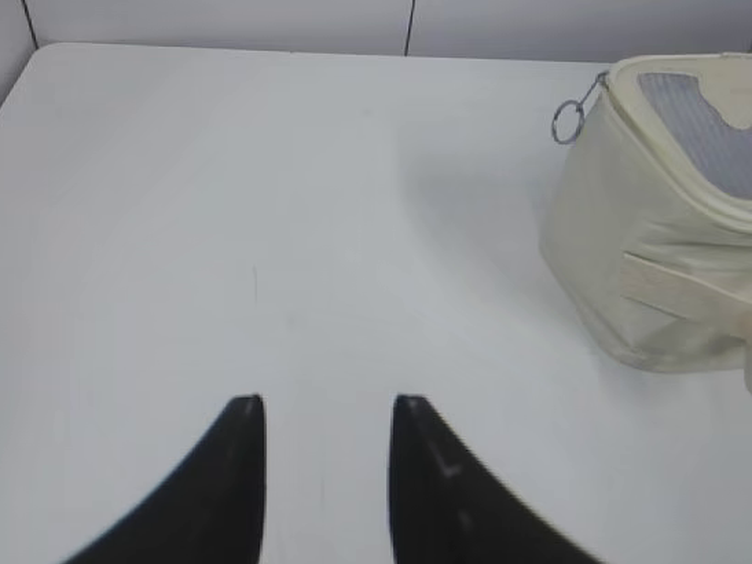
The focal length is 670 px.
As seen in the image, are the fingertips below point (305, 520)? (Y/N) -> N
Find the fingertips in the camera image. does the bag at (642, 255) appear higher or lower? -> higher
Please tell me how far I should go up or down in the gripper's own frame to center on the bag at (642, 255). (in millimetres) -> down by 58 mm
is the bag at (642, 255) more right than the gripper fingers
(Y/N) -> Y
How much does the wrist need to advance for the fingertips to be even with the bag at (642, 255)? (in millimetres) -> 255 mm
